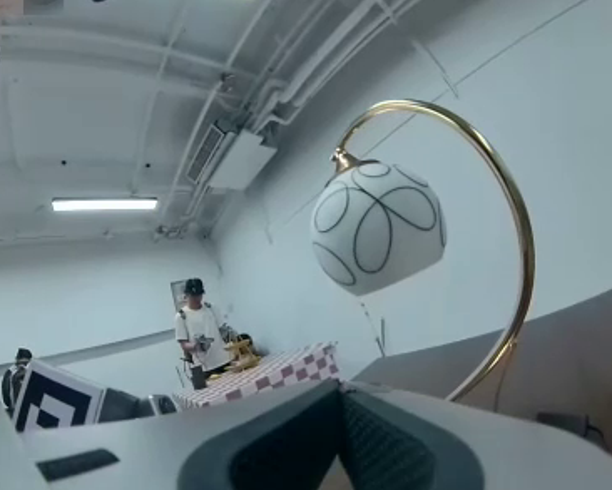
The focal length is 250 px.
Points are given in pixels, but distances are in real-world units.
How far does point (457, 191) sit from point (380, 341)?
4.564ft

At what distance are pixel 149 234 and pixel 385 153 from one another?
3649mm

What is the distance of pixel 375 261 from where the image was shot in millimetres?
178

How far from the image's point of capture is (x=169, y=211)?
11.791ft

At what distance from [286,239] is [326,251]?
2676 mm

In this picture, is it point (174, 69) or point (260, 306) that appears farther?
point (260, 306)

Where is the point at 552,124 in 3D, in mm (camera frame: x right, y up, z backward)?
(1411, 744, -984)

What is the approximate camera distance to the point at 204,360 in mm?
2221

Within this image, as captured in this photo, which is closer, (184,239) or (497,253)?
(497,253)

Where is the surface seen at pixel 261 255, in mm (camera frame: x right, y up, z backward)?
(-581, -129, -3277)

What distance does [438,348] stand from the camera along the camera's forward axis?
0.60 metres

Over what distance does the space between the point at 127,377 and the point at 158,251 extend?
1871 millimetres

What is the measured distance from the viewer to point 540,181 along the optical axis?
1.08m

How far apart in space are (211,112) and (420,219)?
2969mm

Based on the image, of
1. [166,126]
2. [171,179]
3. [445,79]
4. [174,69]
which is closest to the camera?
[445,79]

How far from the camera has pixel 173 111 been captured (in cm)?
236.8

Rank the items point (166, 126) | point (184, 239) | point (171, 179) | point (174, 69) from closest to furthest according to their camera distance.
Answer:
point (174, 69) < point (166, 126) < point (171, 179) < point (184, 239)

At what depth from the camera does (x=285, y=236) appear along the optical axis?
2887 mm

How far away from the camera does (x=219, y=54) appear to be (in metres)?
2.04

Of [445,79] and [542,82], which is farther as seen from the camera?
[445,79]

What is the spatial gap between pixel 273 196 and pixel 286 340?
70.44 inches

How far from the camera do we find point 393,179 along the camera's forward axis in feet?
0.60

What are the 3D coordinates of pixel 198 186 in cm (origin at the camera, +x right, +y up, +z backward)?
(-140.2, 75.9, -315.1)
